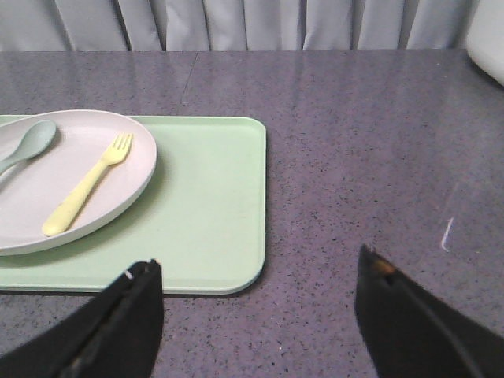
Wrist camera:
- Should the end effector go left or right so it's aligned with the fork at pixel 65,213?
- Left
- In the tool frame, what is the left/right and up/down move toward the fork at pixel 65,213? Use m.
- Left: 0.181 m and down: 0.091 m
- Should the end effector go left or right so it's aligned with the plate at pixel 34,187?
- Left
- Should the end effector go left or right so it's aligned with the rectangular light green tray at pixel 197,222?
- Left
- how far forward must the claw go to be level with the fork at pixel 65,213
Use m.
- 0.241 m
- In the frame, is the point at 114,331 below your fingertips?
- Yes
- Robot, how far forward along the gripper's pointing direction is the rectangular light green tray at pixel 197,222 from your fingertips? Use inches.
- 9.3 in
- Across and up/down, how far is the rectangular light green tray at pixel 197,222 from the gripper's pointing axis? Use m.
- Left: 0.055 m and down: 0.098 m
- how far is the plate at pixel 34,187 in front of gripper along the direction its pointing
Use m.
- 0.287 m
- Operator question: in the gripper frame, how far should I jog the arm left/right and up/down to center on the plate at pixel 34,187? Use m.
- Left: 0.234 m and down: 0.082 m
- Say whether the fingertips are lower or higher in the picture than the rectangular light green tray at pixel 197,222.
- Lower
